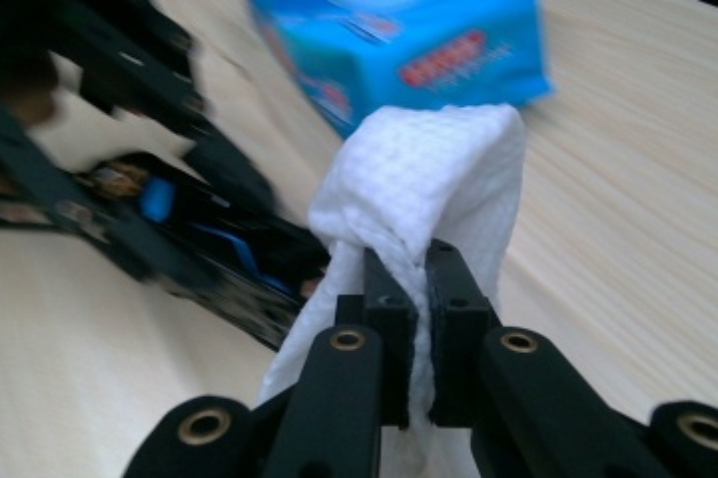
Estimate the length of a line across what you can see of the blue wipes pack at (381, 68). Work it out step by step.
Real span ≈ 14.7 cm
Edge pixels: (288, 68), (543, 68)
Span in pixels = 543 - 288 = 255 px
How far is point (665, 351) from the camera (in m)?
0.173
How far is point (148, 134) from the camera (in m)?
0.266
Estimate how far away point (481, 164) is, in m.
0.106
